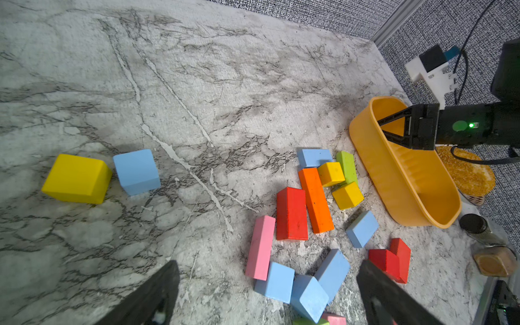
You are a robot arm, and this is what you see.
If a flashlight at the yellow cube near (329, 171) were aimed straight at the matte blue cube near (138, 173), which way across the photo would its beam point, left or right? left
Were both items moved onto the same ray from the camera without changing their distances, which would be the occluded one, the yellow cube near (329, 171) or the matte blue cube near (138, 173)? the yellow cube
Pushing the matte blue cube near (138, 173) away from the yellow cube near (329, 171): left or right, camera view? left
